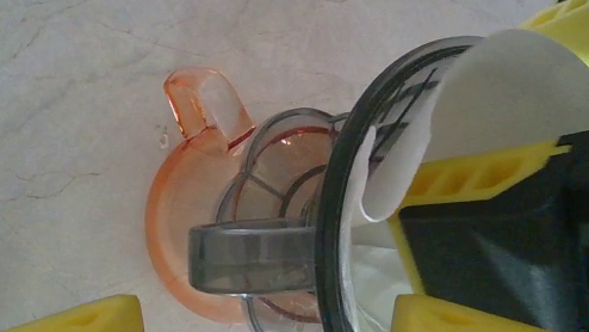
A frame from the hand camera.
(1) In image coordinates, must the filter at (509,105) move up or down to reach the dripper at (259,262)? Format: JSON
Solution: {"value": "down"}
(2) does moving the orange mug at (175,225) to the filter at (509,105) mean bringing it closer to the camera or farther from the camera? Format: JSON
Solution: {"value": "closer"}
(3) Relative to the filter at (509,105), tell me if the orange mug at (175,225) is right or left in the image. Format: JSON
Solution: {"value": "left"}
